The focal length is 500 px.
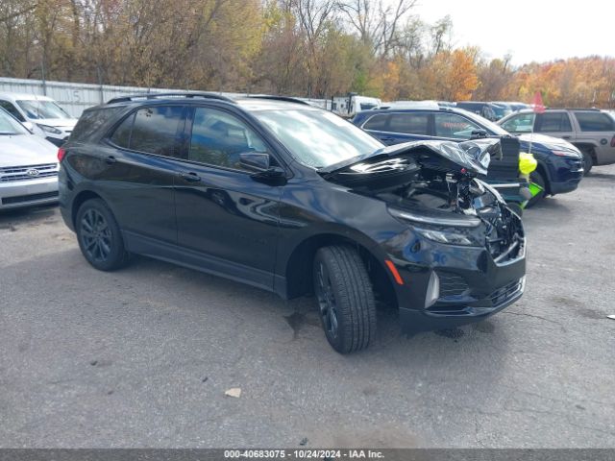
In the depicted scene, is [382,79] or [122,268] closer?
[122,268]

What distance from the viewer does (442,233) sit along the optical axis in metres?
3.24

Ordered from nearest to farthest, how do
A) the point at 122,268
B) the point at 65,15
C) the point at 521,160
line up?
the point at 122,268, the point at 521,160, the point at 65,15

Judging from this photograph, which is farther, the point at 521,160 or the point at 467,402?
the point at 521,160

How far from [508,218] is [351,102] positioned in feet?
78.9

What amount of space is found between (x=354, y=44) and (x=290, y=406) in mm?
40503

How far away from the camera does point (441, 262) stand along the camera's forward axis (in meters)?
3.16

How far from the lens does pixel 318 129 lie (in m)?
4.47

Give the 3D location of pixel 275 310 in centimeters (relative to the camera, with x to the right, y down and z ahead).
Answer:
(-28, 70, 432)

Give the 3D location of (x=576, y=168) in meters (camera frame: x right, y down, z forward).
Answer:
(4.77, -1.10, 8.81)

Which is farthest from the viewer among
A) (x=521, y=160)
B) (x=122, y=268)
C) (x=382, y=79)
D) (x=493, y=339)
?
(x=382, y=79)

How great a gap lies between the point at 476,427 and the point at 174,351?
2.11 m

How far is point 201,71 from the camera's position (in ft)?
88.7

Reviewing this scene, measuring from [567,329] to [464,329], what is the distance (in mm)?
854

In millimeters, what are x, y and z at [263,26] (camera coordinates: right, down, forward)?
(-2752, -12854, 31266)

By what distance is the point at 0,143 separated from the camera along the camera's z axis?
7504mm

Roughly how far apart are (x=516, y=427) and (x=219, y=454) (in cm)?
166

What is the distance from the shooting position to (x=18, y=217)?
7.57 meters

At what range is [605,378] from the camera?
332 centimetres

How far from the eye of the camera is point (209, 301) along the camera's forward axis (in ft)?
14.8

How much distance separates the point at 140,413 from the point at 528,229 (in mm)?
6323

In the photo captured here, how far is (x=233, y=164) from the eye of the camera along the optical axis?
4062 mm
